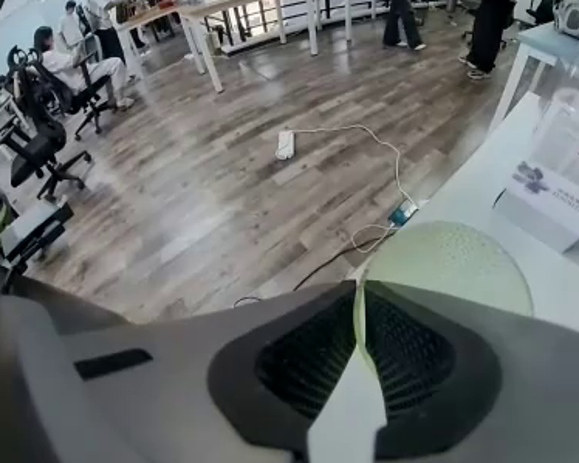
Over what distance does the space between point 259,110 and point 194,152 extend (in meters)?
0.546

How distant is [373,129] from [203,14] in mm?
1556

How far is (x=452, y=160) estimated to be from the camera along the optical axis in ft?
3.410

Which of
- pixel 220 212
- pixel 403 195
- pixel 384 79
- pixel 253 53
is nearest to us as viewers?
pixel 403 195

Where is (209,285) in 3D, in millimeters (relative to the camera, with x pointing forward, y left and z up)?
(1069, 349, -239)

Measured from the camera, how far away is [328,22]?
2300 mm

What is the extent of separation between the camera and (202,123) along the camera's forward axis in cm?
166.8

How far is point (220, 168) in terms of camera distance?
138.3 cm

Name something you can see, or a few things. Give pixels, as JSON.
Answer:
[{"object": "small white box", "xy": [551, 202]}, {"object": "pale green cup", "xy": [457, 267]}, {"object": "plastic bottle", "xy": [576, 115]}]

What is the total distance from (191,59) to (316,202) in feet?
9.141

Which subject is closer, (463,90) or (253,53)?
(463,90)

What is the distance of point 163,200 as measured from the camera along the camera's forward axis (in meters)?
1.374

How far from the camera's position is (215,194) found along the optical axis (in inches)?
51.02

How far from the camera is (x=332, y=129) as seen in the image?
133.9 centimetres

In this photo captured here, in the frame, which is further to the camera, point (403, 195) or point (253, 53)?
point (253, 53)

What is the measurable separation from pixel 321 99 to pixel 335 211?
3.177 ft

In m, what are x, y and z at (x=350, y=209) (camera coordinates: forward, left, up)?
(1.062, -0.280, 0.096)

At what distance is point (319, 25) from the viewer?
2.285m
